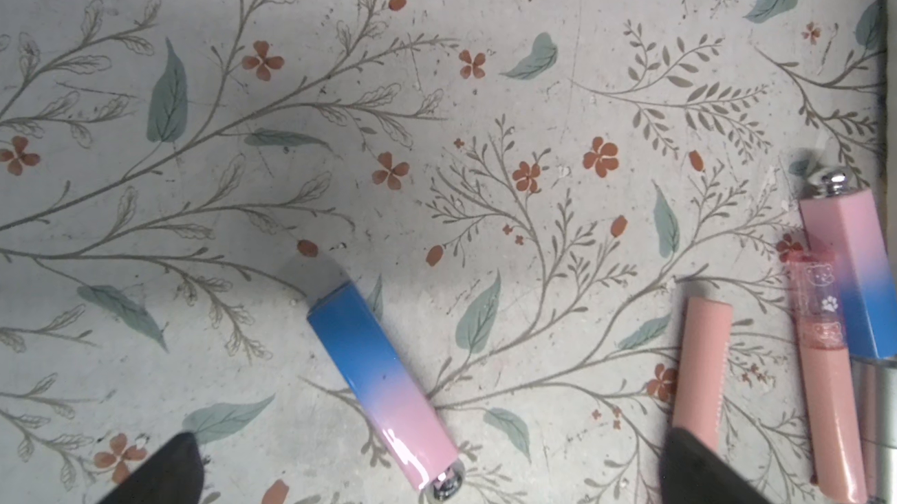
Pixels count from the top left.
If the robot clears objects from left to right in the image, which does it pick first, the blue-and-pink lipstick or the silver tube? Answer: The blue-and-pink lipstick.
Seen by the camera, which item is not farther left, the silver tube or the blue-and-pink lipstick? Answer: The silver tube.
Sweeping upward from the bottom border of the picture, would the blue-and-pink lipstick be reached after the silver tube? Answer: Yes.
